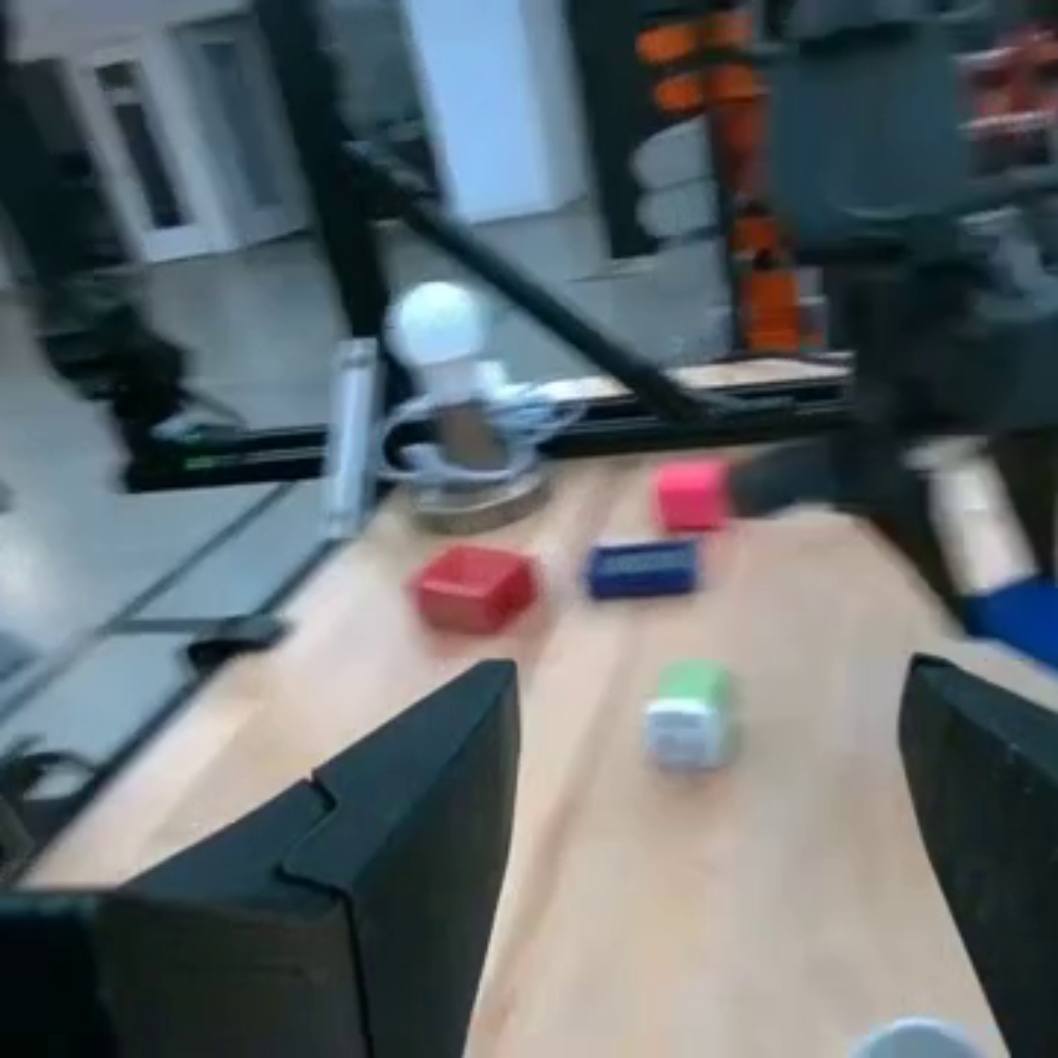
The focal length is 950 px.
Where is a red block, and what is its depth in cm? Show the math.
Position in the image: (477, 586)
Endpoints: (412, 589), (536, 589)
Size in the image = 536 − 412 = 124 px
Real size ≈ 6.6 cm
Depth = focal length × real size / size in the image = 950 × 6.6 / 124 = 50.6 cm
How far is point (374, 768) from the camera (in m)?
0.076
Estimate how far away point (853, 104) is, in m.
0.269
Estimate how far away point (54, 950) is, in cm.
3.5
